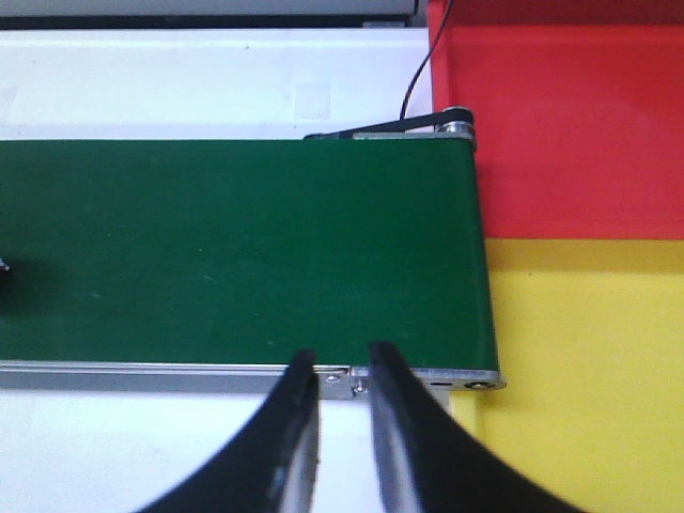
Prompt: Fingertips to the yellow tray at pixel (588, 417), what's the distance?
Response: 10.3 in

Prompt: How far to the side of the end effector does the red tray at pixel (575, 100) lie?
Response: 7.4 in to the right

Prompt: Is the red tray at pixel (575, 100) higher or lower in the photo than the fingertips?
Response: higher

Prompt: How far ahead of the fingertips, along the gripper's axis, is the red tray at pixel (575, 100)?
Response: 13.8 in

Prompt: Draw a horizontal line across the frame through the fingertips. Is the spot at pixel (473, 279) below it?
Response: no

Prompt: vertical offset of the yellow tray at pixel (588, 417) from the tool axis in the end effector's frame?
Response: 5.5 in down

